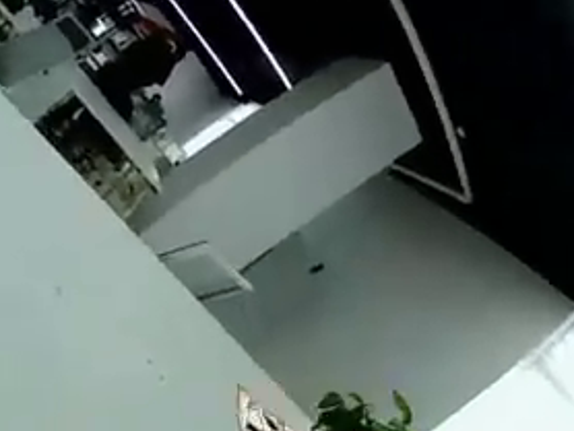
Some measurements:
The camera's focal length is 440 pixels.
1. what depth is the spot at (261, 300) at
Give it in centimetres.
372.4 centimetres.
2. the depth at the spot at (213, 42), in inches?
214.7 inches.
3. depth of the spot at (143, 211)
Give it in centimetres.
309.8 centimetres.
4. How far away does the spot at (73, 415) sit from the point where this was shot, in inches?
14.8 inches.
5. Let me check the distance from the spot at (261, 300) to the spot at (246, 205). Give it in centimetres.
100.6 centimetres.
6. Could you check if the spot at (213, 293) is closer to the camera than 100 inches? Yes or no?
Yes.
